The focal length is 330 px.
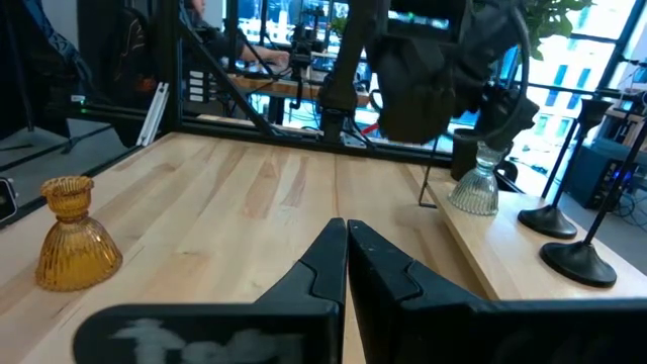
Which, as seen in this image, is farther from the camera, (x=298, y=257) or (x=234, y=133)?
(x=234, y=133)

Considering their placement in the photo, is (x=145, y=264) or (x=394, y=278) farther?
(x=145, y=264)

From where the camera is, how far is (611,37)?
3847mm

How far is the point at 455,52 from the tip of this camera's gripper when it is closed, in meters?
0.269

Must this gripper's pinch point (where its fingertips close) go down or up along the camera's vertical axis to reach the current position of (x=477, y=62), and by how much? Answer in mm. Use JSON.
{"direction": "up", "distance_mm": 145}

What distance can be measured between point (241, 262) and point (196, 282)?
54 mm

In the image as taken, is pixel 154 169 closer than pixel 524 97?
No

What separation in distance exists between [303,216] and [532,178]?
3769 millimetres

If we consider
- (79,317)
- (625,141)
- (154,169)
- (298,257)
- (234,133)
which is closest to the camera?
(79,317)

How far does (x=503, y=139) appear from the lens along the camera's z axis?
1.073ft

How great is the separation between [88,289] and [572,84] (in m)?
5.191

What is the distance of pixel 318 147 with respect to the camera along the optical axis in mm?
769

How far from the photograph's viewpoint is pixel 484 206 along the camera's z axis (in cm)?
46.5

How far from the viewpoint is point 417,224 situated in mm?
505

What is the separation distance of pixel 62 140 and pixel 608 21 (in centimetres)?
588.6

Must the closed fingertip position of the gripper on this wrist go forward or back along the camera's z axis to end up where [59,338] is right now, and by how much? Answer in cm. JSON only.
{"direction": "forward", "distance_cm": 14.3}

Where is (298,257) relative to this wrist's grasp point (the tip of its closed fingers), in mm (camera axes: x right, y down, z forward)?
(-36, 70, 280)

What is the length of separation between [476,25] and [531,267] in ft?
0.866

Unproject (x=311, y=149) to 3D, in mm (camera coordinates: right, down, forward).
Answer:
(-20, -76, 773)

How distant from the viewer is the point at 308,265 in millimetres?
73

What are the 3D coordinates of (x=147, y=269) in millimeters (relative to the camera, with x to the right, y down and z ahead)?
(-177, 89, 334)

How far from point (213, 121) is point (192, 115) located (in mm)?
51

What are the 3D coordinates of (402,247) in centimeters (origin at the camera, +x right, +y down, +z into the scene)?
(11.0, 8.8, 44.1)

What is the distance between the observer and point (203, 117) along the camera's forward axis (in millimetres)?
806

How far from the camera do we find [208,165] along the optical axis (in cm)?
61.0

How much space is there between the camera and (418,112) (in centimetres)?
28.8

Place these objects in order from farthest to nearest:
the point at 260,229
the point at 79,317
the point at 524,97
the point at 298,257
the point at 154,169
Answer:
the point at 154,169, the point at 260,229, the point at 298,257, the point at 524,97, the point at 79,317
